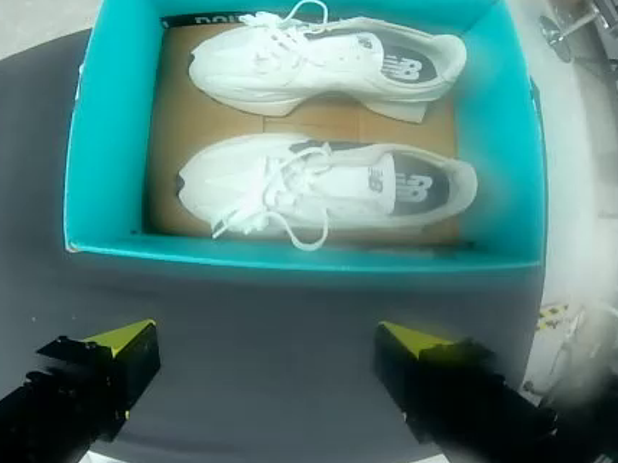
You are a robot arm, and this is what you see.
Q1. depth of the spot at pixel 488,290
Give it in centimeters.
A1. Around 39.2 centimeters.

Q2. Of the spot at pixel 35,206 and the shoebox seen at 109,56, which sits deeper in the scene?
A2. The farther one is the spot at pixel 35,206.

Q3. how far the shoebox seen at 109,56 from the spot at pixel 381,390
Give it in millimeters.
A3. That's roughly 505 millimeters.

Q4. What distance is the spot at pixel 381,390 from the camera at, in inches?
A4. Roughly 15.0 inches from the viewpoint.

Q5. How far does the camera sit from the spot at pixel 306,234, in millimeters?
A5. That's 278 millimeters.

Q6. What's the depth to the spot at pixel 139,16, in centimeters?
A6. Roughly 22.2 centimeters.

